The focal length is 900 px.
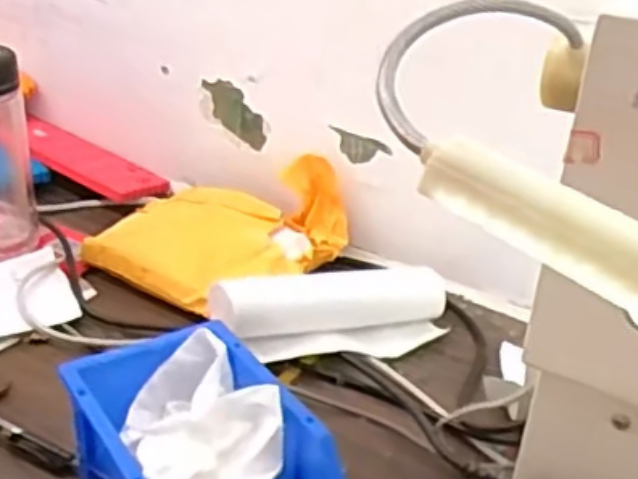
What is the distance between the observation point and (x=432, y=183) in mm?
270

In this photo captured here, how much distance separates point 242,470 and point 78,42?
598 millimetres

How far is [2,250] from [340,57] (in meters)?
0.365

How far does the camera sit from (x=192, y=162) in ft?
3.088

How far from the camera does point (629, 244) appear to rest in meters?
0.232

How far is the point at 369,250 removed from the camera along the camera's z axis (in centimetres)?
85.4

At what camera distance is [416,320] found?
0.751 m

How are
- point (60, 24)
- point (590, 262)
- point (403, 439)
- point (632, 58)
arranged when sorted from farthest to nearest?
1. point (60, 24)
2. point (403, 439)
3. point (632, 58)
4. point (590, 262)

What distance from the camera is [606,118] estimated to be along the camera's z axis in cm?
34.7

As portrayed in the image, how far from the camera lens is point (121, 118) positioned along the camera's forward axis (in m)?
0.974

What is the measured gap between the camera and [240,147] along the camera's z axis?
0.899 m

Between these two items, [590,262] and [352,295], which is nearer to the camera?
[590,262]

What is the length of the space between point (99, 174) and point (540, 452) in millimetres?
622

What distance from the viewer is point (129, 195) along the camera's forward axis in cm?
90.9

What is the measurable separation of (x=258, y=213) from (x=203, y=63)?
171mm

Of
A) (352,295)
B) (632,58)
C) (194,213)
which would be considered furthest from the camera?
(194,213)

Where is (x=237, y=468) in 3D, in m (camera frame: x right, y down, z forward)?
(-0.050, 0.142, 0.549)

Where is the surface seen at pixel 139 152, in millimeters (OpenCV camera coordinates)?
(-199, -97, 981)

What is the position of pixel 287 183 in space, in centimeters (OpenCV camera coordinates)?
(-3.1, -5.3, 86.0)

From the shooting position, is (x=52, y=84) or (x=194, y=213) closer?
(x=194, y=213)

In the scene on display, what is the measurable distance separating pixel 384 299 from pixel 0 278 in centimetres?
33.9

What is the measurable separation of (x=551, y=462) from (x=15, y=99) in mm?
544

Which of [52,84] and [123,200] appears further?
[52,84]
